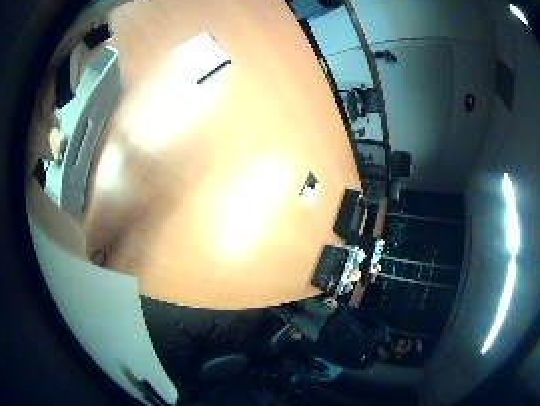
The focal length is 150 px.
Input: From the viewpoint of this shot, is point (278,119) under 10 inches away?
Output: No
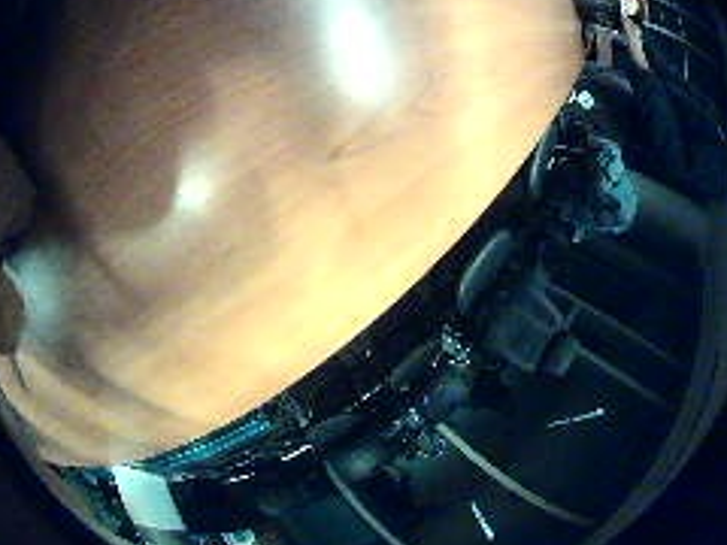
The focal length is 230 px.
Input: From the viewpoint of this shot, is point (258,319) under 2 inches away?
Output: No
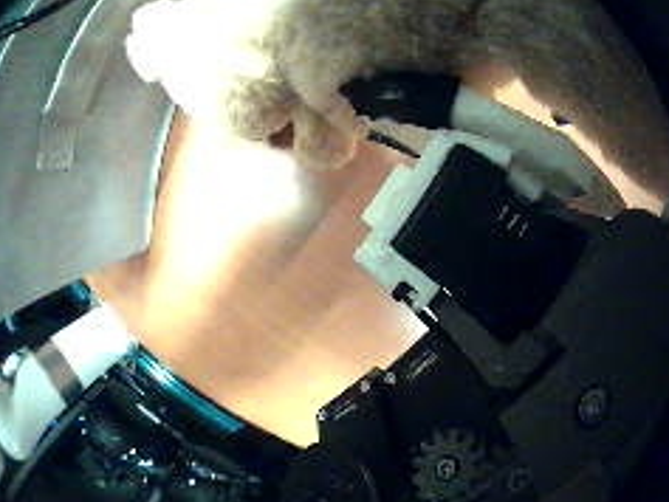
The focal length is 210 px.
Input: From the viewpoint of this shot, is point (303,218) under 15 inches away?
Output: Yes
